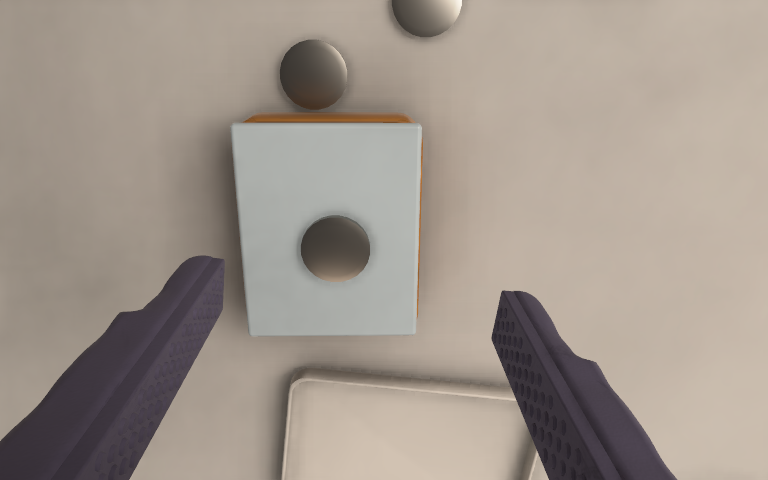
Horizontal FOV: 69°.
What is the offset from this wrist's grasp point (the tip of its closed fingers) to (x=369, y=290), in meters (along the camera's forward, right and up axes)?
(0.085, 0.000, -0.005)

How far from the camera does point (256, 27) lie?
24.4 centimetres

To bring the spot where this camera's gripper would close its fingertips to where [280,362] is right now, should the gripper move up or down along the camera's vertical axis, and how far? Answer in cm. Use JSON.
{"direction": "down", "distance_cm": 4.8}

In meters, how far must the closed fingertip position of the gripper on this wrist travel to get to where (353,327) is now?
0.094

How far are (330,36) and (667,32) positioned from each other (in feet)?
0.489

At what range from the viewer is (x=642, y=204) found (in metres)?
0.276

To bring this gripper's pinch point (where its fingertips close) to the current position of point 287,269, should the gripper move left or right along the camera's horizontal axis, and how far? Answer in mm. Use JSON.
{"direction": "left", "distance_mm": 36}

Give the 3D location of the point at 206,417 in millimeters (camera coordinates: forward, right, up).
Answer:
(313, -99, -99)

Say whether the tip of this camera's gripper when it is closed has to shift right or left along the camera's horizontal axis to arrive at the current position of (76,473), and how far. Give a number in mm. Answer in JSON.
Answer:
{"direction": "left", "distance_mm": 38}

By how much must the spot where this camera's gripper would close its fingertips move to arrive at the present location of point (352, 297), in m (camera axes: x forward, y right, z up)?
(0.086, -0.008, -0.008)

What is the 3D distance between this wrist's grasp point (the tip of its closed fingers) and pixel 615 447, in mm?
84

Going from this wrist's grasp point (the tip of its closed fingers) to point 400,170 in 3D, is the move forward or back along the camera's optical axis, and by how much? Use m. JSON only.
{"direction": "forward", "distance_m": 0.066}

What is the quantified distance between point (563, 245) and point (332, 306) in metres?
0.120

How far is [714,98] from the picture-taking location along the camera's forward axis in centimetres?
25.9

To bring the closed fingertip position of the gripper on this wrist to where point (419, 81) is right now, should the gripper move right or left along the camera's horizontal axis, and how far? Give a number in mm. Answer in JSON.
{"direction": "right", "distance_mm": 23}

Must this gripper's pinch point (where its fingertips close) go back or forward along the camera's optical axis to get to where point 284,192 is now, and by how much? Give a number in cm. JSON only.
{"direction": "forward", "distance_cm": 6.9}

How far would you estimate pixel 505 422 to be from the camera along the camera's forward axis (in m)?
0.317

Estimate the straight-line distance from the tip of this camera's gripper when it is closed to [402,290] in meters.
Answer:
0.087

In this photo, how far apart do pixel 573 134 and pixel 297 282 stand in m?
0.145

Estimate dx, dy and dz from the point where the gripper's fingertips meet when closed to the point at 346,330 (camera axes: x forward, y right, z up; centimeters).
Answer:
(9.2, -1.1, -2.4)
